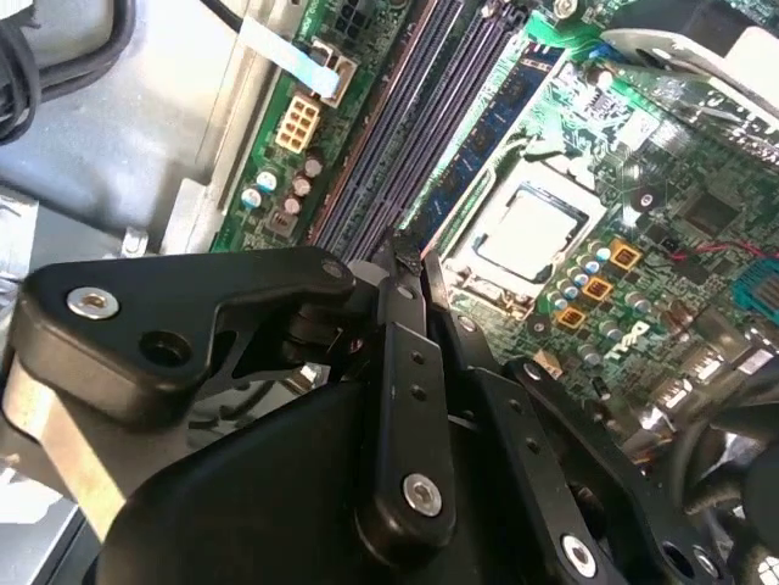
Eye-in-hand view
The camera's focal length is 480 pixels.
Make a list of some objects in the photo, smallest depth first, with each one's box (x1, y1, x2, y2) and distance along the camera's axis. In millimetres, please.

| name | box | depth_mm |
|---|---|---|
| blue RAM module | [409, 43, 565, 250] | 152 |
| black cable | [0, 0, 136, 145] | 171 |
| black cable | [666, 419, 708, 509] | 206 |
| green motherboard | [213, 0, 779, 419] | 238 |
| black cable | [219, 380, 275, 420] | 275 |

